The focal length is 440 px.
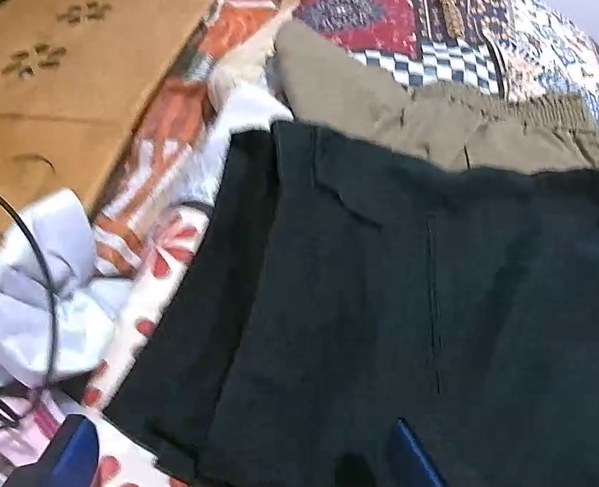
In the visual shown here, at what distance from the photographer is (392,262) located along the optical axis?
207 mm

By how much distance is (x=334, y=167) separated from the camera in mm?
218

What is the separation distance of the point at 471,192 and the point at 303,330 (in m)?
0.141

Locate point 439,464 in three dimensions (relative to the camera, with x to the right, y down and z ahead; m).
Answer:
(0.031, 0.046, 0.083)

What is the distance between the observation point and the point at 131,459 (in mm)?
137

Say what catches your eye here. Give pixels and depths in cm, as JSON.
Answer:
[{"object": "patterned bedspread", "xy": [442, 14], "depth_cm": 49.0}, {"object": "cardboard sheet", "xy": [24, 115], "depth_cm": 35.2}]

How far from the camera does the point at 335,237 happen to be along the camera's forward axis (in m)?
0.201

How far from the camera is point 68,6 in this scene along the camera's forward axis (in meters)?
0.502

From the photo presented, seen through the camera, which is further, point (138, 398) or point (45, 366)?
point (45, 366)

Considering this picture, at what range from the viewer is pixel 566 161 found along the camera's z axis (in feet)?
1.029

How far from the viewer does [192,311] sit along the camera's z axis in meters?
0.168

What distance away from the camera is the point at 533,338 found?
191 mm

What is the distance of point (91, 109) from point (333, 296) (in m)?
0.318

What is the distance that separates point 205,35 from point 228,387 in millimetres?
634

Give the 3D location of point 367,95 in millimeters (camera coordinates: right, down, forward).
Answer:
(53, -113, 323)

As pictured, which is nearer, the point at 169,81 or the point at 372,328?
the point at 372,328

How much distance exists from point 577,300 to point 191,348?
0.197 meters

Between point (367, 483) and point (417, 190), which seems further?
point (417, 190)
